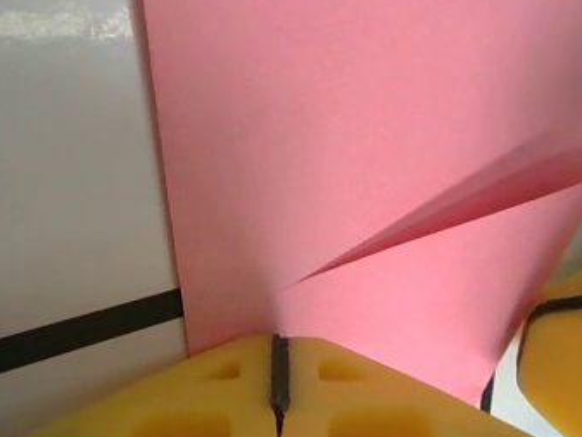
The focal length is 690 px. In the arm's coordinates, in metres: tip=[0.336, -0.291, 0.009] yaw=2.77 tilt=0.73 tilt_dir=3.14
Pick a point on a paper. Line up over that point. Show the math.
Paper: at (360, 14)
Going straight down, the gripper lands at: (271, 364)
Gap right in the picture ≈ 0.015 m
Gap up in the picture ≈ 0.048 m
Picture right, in the arm's axes = (cos(yaw), sin(yaw)) = (cos(2.77), sin(2.77)) = (-0.932, 0.363)
Picture up, in the arm's axes = (-sin(yaw), cos(yaw)) = (-0.363, -0.932)
Move = gap right · picture right + gap up · picture up = 0.015 · (-0.932, 0.363) + 0.048 · (-0.363, -0.932) = (-0.031, -0.039) m
New position = tip + move = (0.336, -0.291) + (-0.031, -0.039) = (0.305, -0.330) m
Distance to move = √((-0.031)² + (-0.039)²) = 0.050 m
Lined up before moving (within 0.02 m)? 0.050 ≥ 0.02, so no
